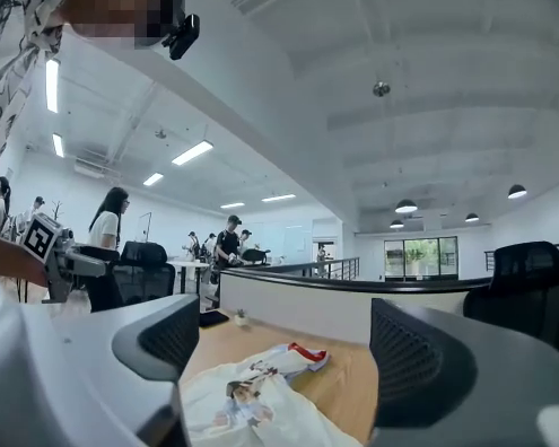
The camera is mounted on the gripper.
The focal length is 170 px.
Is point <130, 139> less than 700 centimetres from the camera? yep
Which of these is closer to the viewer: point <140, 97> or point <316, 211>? point <140, 97>
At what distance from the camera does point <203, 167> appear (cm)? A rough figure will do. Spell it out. four hundred sixty-seven centimetres
